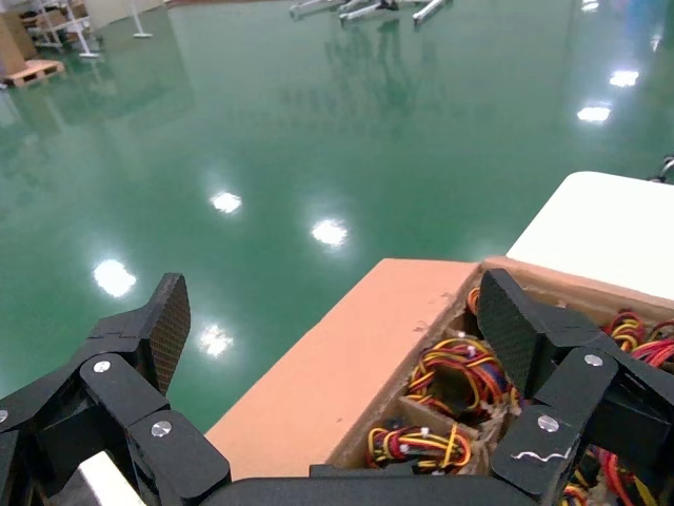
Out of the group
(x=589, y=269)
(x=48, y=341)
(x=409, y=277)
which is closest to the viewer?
(x=409, y=277)

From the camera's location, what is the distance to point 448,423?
374 millimetres

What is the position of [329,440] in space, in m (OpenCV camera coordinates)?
(-0.007, 0.153, 0.373)

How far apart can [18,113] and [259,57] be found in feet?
7.40

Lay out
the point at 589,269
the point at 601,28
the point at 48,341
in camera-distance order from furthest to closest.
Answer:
the point at 601,28, the point at 48,341, the point at 589,269

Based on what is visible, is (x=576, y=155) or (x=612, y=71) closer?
(x=576, y=155)

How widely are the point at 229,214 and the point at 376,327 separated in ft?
6.57

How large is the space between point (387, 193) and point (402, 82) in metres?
1.55

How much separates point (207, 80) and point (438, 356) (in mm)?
4190

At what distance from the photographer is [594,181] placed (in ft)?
3.67

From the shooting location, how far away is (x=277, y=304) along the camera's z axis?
72.38 inches

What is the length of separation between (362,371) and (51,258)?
2.34 meters

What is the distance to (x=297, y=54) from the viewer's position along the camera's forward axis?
438.5 cm

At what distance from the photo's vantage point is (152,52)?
4967 mm

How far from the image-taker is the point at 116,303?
197.5 centimetres

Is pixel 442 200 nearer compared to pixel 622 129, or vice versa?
pixel 442 200

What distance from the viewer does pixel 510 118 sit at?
2.92 m

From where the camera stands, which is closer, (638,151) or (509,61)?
(638,151)

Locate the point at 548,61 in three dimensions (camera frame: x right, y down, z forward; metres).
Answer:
(1.603, -1.460, 3.622)

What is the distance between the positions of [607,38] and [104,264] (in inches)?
161.39

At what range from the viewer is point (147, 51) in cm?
502.6

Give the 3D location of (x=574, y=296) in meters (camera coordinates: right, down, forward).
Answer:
(0.237, 0.044, 0.476)

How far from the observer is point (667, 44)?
3.62 meters
